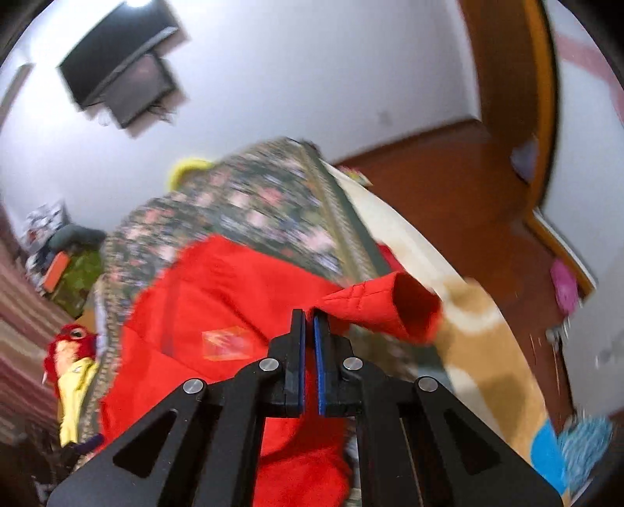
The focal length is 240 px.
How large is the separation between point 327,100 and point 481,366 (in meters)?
1.426

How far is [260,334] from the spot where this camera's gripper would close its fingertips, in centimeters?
19.1

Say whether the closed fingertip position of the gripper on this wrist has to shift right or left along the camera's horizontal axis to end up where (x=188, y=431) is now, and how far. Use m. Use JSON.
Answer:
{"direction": "left", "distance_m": 0.033}

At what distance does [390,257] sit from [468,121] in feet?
6.094

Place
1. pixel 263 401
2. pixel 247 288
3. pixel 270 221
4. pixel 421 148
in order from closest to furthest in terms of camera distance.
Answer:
pixel 263 401
pixel 247 288
pixel 270 221
pixel 421 148

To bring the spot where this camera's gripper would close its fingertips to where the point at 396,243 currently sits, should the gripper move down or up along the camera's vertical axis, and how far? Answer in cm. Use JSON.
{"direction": "up", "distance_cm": 6.3}

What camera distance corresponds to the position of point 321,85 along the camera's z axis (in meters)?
1.093

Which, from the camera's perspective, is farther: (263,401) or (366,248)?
(366,248)

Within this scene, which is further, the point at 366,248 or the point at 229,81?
the point at 229,81

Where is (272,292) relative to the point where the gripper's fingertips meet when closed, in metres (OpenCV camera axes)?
(-0.048, 0.012, 0.211)

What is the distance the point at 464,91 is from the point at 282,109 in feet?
4.537

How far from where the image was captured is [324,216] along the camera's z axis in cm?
47.2

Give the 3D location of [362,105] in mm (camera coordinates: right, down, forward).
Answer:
(353, -934, 1221)

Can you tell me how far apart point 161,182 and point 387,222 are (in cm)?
139.5

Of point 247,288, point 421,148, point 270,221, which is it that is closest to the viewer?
point 247,288

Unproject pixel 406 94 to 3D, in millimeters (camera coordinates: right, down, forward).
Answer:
(658, -1068, 1185)

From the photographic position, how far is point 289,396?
67 mm

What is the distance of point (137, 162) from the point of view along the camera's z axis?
1111mm

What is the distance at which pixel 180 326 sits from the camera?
0.337 meters

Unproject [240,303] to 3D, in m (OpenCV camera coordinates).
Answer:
(-0.094, 0.064, 0.335)

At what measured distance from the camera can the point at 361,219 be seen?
44.2cm

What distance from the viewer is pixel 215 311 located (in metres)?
0.334

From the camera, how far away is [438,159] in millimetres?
1240

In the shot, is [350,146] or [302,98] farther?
[350,146]

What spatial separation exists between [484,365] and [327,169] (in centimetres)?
56.5

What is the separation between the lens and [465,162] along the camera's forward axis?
1.141 m

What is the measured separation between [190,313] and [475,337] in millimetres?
393
